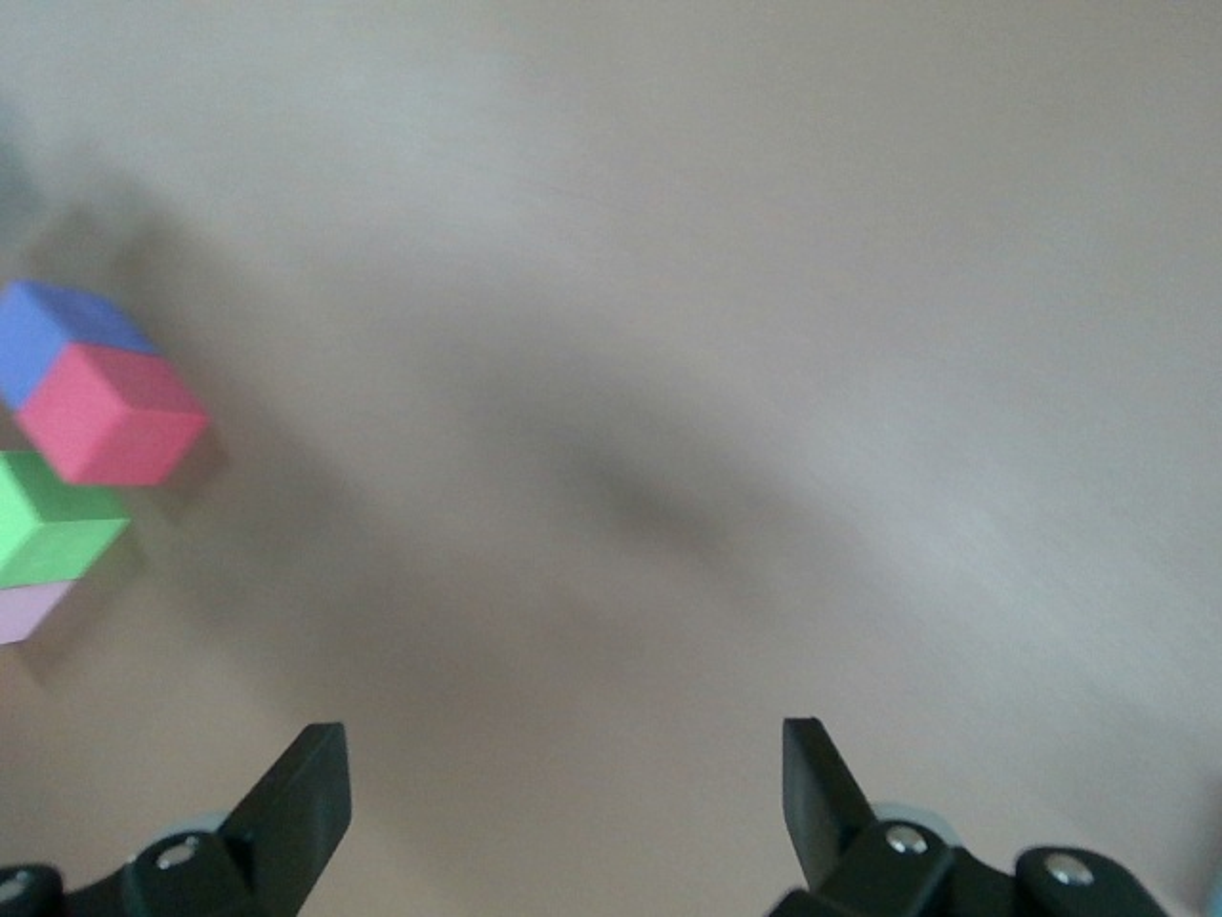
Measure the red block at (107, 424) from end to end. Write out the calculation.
Actual size ~ 9.6 cm
Endpoints: (66, 480), (158, 356)
Apparent size = sqrt((158 - 66)**2 + (480 - 356)**2) = 154 px
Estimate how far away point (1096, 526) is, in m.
0.333
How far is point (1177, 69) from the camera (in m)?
0.332
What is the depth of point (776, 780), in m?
0.365
